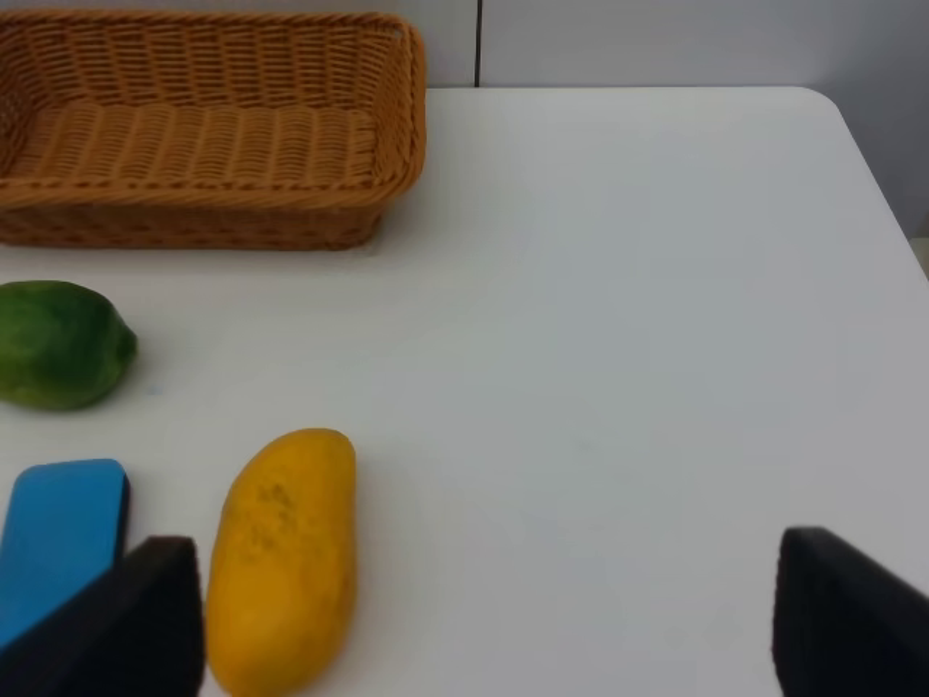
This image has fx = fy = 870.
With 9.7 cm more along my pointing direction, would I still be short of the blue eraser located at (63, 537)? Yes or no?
yes

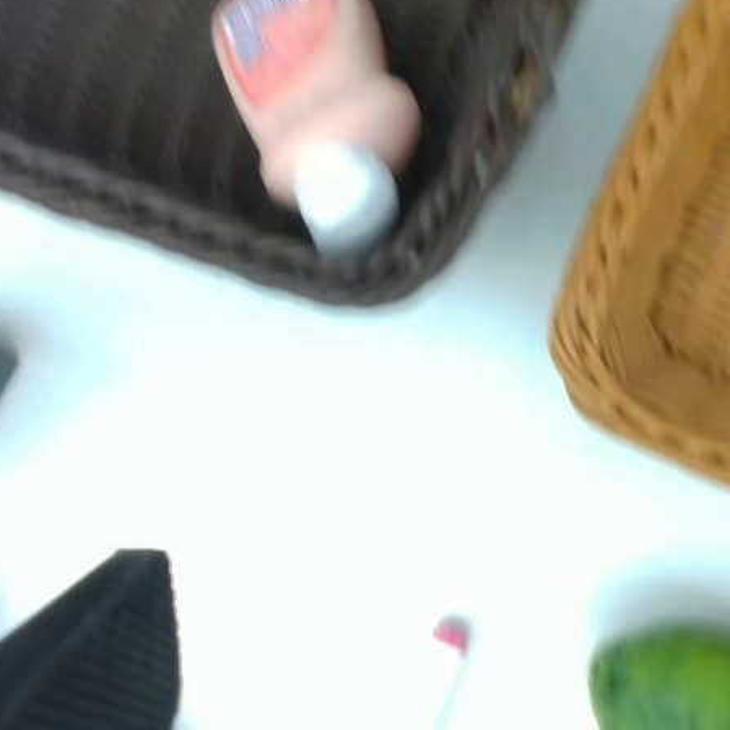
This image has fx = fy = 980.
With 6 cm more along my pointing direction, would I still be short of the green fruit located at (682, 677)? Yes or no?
yes

